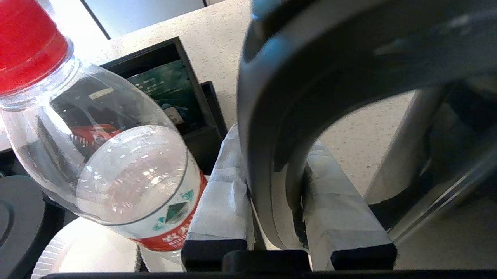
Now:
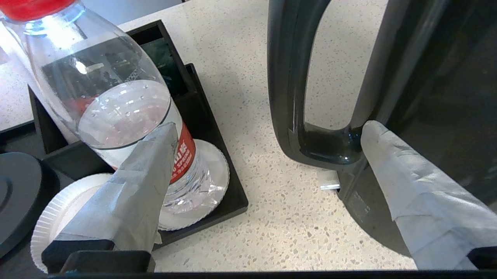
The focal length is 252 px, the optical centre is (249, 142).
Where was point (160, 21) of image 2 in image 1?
[177, 38]
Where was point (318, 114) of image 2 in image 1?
[353, 150]
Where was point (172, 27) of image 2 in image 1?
[191, 35]
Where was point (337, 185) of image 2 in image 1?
hidden
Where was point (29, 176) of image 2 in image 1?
[33, 205]
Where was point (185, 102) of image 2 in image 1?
[202, 137]
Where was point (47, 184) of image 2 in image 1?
[51, 215]
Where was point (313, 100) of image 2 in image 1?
[347, 132]
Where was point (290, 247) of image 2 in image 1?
out of view
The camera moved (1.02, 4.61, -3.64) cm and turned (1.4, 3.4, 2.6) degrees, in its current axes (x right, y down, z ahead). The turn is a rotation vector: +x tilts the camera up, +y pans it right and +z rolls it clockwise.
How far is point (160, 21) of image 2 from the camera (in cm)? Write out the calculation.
Match in image 1: (177, 38)
Lens distortion: small
Corrected for the turn = (177, 38) rotated by (-1.4, -3.4, -2.6) degrees = (157, 47)
Shift in y = 47 - 21 = 26 px
Pixels from centre = 47 - 142 = -95 px
Depth = (focal length * move down - pixels from centre * move ahead) / shift = (252 * 4.61 - (-95) * (-3.64)) / 26 = (1161.72 - 345.8) / 26 = 815.92 / 26 = 31.4 cm
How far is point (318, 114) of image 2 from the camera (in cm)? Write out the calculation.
Match in image 1: (353, 150)
Lens distortion: small
Corrected for the turn = (353, 150) rotated by (-1.4, -3.4, -2.6) degrees = (336, 152)
Shift in y = 152 - 114 = 38 px
Pixels from centre = 152 - 142 = 10 px
Depth = (focal length * move down - pixels from centre * move ahead) / shift = (252 * 4.61 - 10 * (-3.64)) / 38 = (1161.72 - (-36.4)) / 38 = 1198.12 / 38 = 31.5 cm
